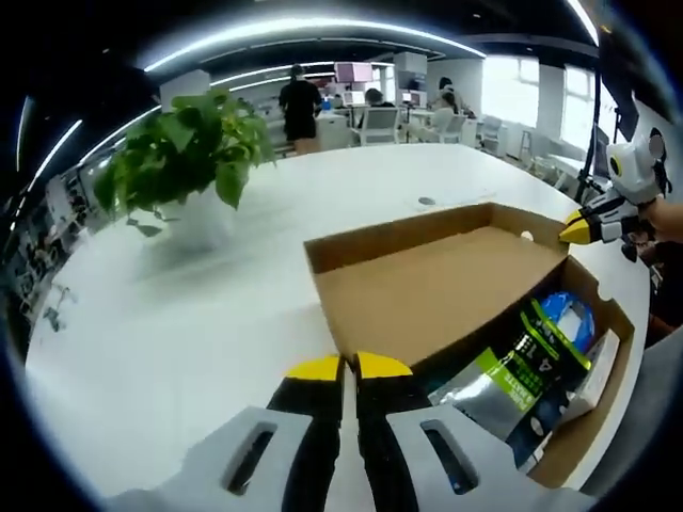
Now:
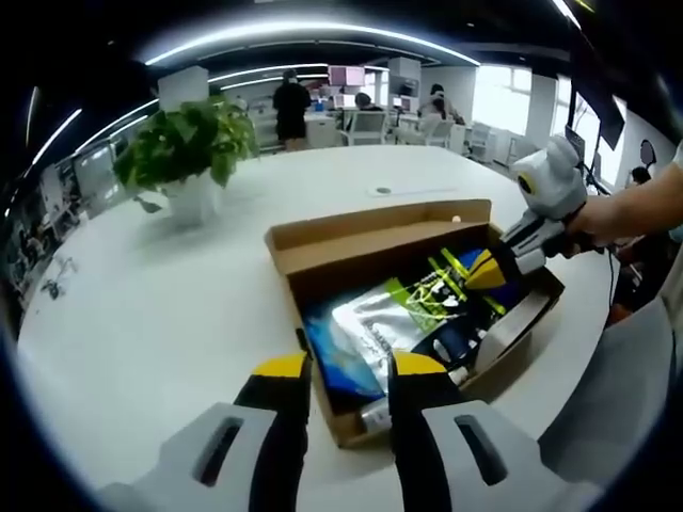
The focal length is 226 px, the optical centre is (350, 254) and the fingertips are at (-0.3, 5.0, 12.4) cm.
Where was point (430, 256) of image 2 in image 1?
[521, 312]
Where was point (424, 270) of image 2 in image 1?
[516, 332]
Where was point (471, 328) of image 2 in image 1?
[562, 392]
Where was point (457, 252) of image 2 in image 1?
[540, 296]
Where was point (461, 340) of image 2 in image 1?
[553, 409]
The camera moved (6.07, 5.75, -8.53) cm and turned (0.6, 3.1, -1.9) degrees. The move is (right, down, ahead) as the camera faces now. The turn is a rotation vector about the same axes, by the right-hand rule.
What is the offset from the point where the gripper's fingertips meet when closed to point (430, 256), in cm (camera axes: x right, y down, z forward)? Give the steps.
In image 1: (521, 312)
Lens distortion: too large to triangulate
Depth by eye ≈ 26.4 cm
Right of the camera ≈ 9.8 cm
Down from the camera ≈ 0.3 cm
Offset = (right, down, depth) − fingertips = (9.8, 0.3, 26.4) − (-0.3, 5.0, 12.4) = (10.1, -4.7, 14.0) cm
Between the fingers? no
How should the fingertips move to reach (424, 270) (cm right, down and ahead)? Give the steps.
In image 1: (516, 332)
Lens distortion: too large to triangulate
Depth by eye ≈ 25.4 cm
Right of the camera ≈ 8.7 cm
Down from the camera ≈ 1.9 cm
Offset = (right, down, depth) − fingertips = (8.7, 1.9, 25.4) − (-0.3, 5.0, 12.4) = (9.0, -3.1, 13.0) cm
Between the fingers? no
